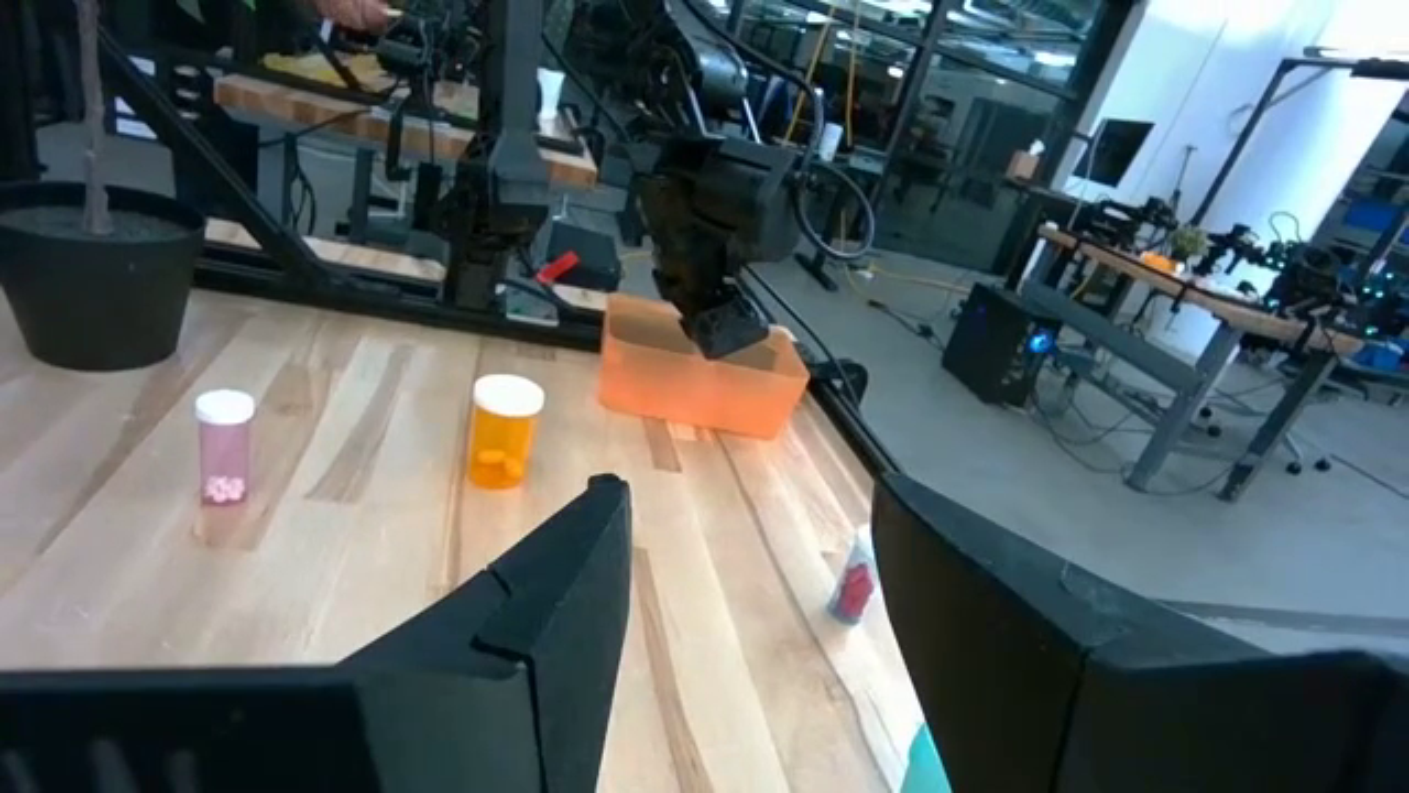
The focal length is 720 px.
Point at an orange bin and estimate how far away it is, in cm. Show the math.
Pixel: (732, 395)
Edges: (603, 349), (804, 388)
Apparent size = sqrt((804 - 603)^2 + (388 - 349)^2) = 205 px
Real size ≈ 17.4 cm
Distance from the camera = focal length * real size / apparent size = 720 * 17.4 / 205 = 61.1 cm
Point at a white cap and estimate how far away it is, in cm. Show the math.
Pixel: (511, 397)
Edges: (474, 396), (544, 396)
Apparent size = 544 - 474 = 70 px
Real size ≈ 4.5 cm
Distance from the camera = focal length * real size / apparent size = 720 * 4.5 / 70 = 46.3 cm
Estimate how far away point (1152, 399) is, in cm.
333.6
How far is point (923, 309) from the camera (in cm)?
465.0
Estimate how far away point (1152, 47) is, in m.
4.46
